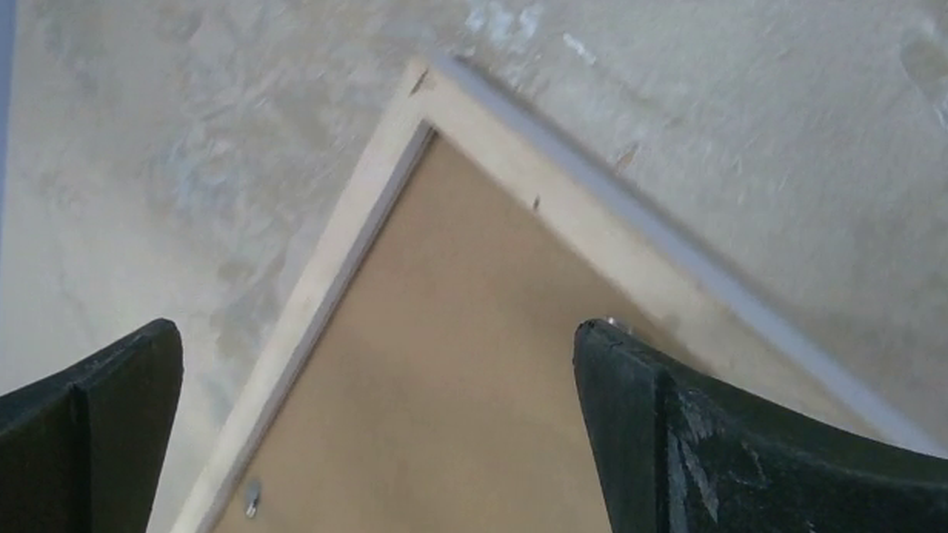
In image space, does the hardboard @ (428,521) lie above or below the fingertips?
below
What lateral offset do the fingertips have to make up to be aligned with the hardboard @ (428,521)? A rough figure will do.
2 centimetres to the right
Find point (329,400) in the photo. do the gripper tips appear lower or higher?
higher
